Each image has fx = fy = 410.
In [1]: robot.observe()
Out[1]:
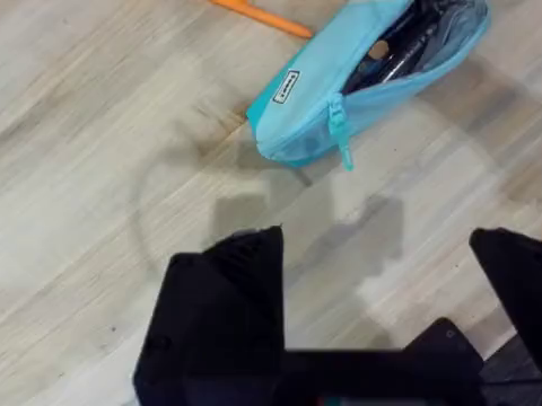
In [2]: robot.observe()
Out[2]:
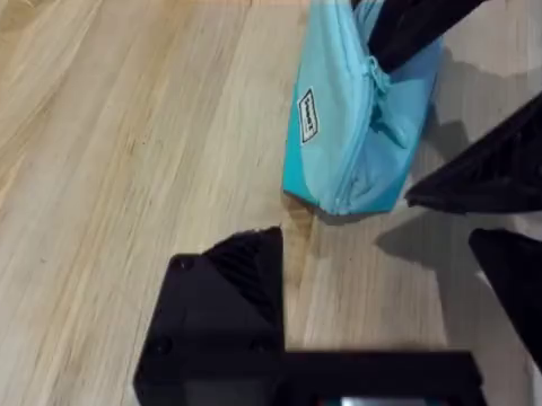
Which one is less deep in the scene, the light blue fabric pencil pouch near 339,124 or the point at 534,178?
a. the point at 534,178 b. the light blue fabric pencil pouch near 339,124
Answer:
a.
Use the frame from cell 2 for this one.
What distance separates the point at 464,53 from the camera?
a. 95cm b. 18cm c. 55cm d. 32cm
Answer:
d.
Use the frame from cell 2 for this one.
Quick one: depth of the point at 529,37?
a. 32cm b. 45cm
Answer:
a.
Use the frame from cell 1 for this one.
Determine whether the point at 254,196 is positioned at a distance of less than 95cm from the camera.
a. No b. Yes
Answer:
b.
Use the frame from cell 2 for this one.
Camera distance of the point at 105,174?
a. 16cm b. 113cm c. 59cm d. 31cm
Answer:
d.
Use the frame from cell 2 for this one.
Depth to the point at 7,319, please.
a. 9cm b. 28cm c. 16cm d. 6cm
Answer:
b.
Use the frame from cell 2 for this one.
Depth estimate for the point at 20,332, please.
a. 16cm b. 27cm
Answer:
b.
